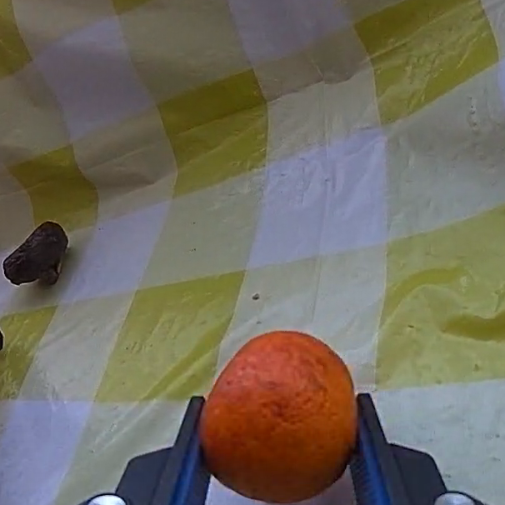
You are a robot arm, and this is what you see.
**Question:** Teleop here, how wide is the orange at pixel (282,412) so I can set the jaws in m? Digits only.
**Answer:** 0.031

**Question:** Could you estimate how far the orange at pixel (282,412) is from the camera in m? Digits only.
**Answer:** 0.096

